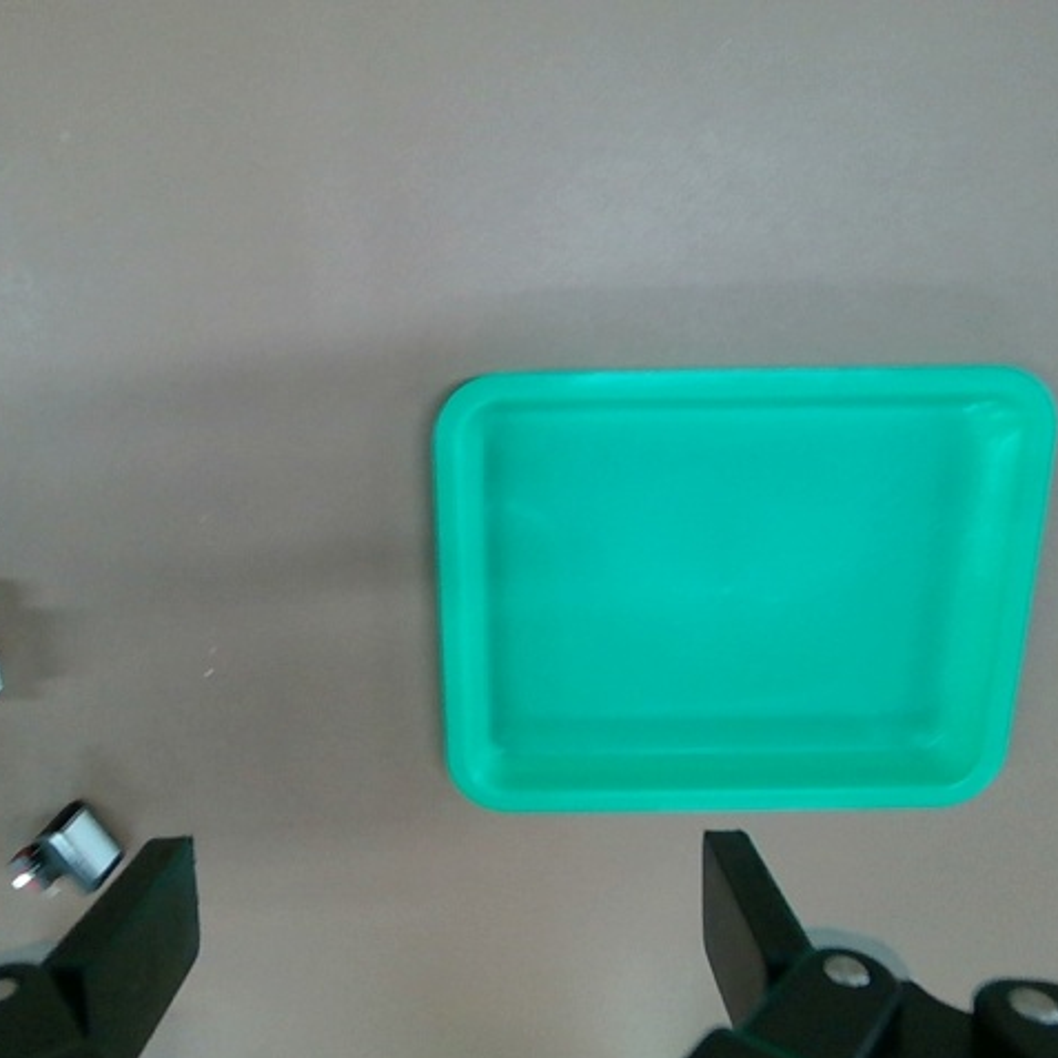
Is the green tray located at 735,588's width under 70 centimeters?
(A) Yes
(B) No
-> (A)
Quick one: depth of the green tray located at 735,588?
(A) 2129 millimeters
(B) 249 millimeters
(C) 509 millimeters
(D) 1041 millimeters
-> (C)
